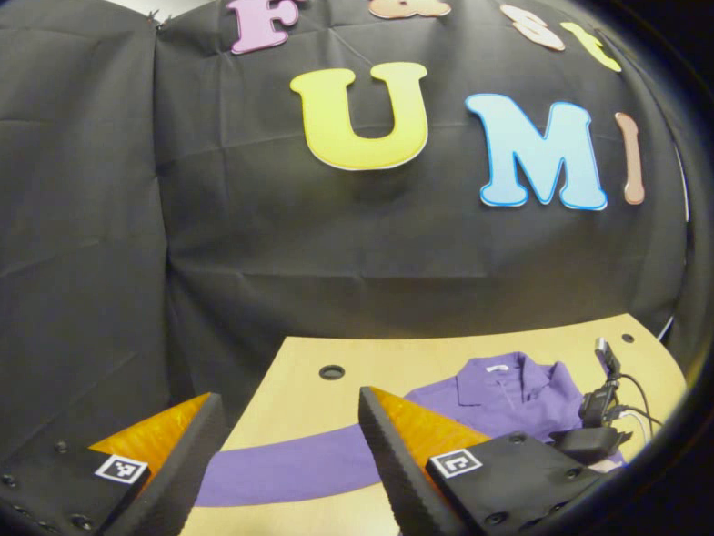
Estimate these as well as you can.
1. How far away from the viewer does the black cloth wall @ (341, 248) sit? Reply in plain English.
29.6 inches from the camera.
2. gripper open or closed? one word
Open
3. Are the camera and the spot at (94, 168) less than 10 inches apart?
No
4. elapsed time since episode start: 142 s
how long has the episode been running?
It has been running for 142 s.
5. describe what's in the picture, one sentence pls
A two-jaw gripper reaches toward a purple collared garment on a light wood table, with black fabric behind it carrying colourful cut-out letters.
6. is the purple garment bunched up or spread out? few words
spread out on the table
